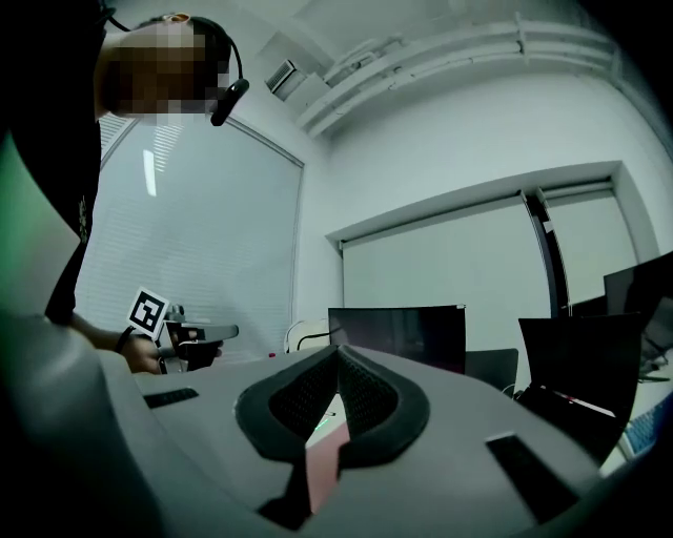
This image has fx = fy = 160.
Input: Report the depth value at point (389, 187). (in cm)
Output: about 93.9 centimeters
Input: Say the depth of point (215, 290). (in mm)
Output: about 612 millimeters
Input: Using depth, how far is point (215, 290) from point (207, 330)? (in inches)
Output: about 20.7 inches
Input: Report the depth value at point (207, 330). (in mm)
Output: about 210 millimeters
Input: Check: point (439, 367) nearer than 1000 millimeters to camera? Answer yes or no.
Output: yes
